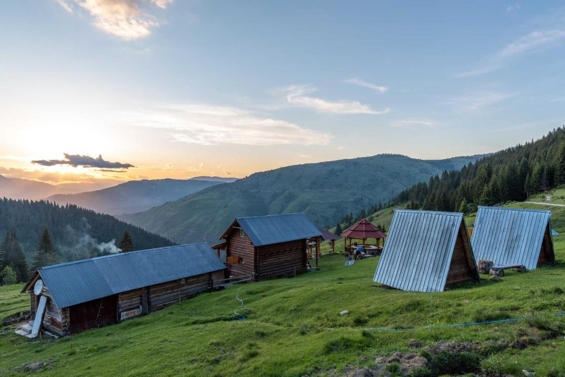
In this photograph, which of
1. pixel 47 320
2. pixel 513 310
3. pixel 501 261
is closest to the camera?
pixel 513 310

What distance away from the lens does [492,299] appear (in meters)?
14.7

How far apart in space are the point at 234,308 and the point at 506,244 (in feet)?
73.3

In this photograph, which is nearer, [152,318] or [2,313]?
[152,318]

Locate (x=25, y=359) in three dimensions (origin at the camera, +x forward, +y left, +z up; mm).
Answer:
(20672, 17107, -11395)

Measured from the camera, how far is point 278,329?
678 inches

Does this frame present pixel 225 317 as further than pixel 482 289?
Yes

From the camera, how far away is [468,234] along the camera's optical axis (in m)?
20.7

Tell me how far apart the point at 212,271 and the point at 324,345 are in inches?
1067

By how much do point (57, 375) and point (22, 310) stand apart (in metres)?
26.2

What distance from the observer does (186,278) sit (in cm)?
3516

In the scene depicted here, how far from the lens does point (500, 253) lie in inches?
968

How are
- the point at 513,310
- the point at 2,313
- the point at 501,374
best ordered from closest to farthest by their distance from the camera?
the point at 501,374 < the point at 513,310 < the point at 2,313

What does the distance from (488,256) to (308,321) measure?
16622 millimetres

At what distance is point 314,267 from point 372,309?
2982 centimetres

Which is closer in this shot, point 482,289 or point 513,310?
point 513,310

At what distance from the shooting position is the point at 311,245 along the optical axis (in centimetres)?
4947

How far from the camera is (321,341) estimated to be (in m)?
13.1

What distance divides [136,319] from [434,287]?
2536cm

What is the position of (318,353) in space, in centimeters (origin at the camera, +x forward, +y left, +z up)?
(1211, -142, -642)

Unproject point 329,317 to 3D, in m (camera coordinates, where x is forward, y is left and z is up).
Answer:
(17.72, -2.68, -7.33)

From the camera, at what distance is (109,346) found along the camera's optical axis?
65.9ft

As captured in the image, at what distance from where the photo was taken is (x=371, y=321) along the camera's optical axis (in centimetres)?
1564
